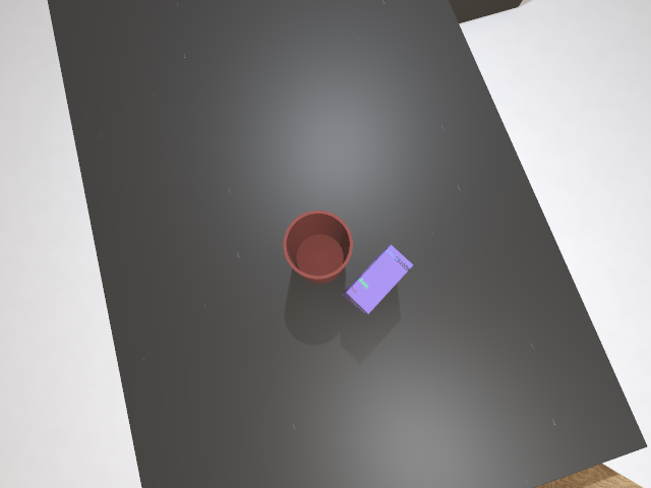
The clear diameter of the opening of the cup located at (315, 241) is 0.079 m.
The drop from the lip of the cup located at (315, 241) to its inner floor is 0.123 m.
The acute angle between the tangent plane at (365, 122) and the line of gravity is 90 degrees.
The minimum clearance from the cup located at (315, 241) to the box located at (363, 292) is 0.023 m.
